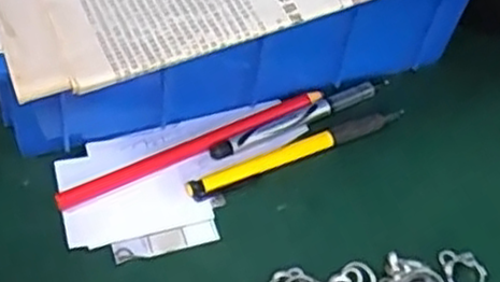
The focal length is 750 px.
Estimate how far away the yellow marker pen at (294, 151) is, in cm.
42.4
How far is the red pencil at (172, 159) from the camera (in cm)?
41.8
